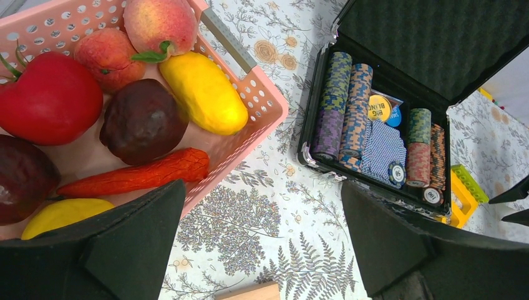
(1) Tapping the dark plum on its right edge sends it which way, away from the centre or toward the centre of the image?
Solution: away from the centre
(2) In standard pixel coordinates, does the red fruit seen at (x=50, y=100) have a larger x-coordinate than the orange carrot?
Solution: no
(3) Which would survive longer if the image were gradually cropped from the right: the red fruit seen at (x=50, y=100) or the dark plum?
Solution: the red fruit
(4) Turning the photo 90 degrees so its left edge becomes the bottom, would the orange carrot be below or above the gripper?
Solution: below
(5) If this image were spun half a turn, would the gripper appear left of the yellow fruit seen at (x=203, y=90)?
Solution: yes
